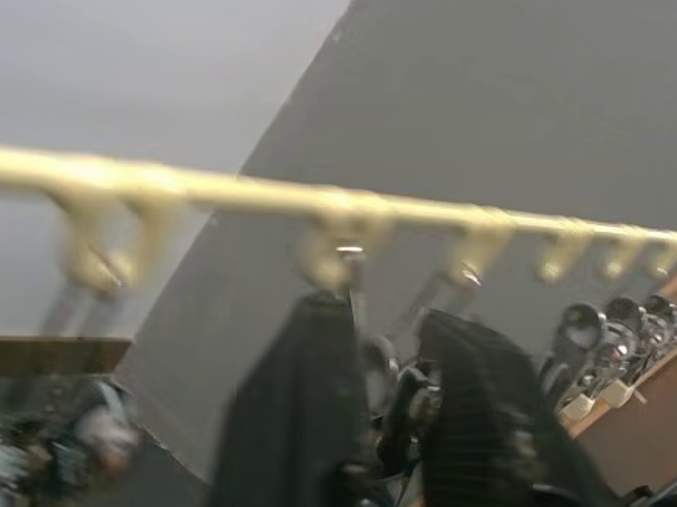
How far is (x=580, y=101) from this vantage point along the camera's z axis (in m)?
0.808

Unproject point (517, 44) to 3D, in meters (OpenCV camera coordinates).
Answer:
(0.243, -0.284, 0.839)

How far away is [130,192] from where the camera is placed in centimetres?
8.7

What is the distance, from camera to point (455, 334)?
3.60 inches

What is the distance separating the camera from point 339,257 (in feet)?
0.380

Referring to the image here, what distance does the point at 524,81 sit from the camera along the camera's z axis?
83.9 cm

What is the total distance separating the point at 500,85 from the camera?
85.3cm

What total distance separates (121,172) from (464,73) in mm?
844

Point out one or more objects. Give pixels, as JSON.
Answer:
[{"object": "silver clip", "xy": [381, 394]}]

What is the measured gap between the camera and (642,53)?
0.772 meters

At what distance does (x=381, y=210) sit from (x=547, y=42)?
2.639ft

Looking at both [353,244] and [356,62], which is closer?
[353,244]

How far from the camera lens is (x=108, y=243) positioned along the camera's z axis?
0.294 ft

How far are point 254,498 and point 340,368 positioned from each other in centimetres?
2.0

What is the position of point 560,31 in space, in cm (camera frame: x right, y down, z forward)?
(29.3, -29.3, 81.5)

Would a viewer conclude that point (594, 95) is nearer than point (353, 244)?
No

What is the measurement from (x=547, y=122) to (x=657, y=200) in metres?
0.173
